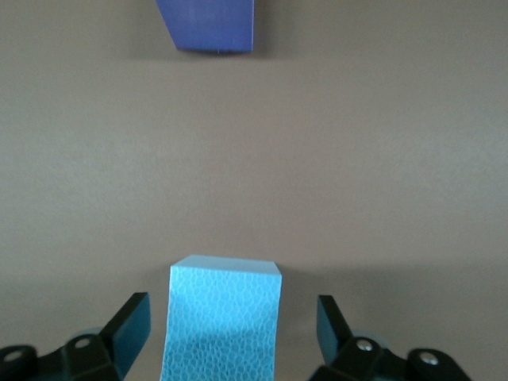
How close are the fingertips to the blue block at x=223, y=313, distance-wise?
1.0 cm
